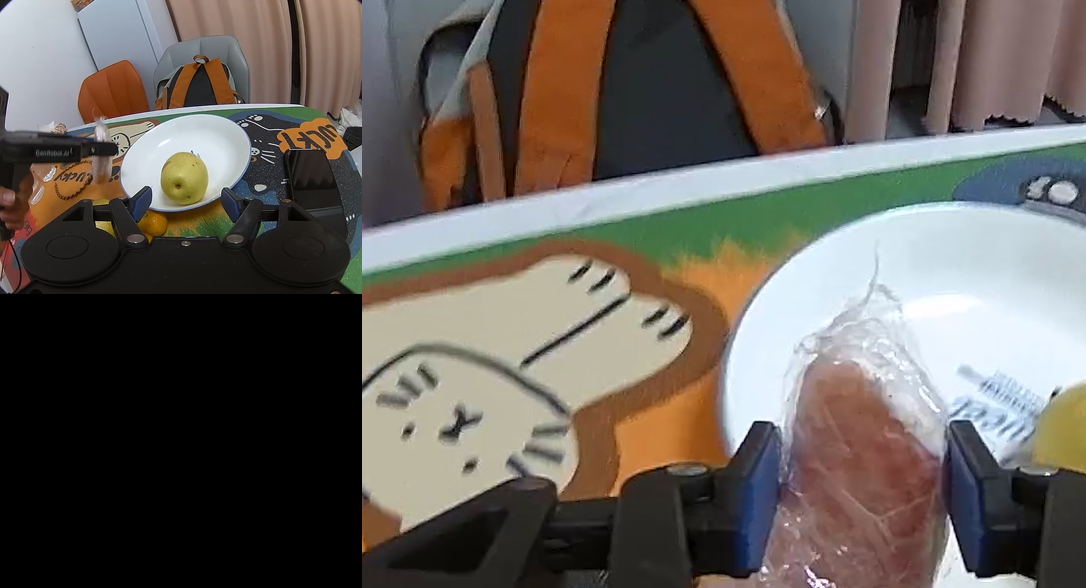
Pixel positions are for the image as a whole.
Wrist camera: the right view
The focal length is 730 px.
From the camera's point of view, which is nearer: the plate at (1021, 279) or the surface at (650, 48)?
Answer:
the plate at (1021, 279)
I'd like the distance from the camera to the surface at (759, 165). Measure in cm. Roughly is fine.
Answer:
42 centimeters
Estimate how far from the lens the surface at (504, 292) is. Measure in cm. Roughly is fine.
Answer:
36 centimeters
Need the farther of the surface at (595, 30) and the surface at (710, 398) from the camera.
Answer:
the surface at (595, 30)
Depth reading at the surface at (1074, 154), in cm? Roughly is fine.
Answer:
42 centimeters
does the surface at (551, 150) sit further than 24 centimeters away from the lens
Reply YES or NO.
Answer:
YES
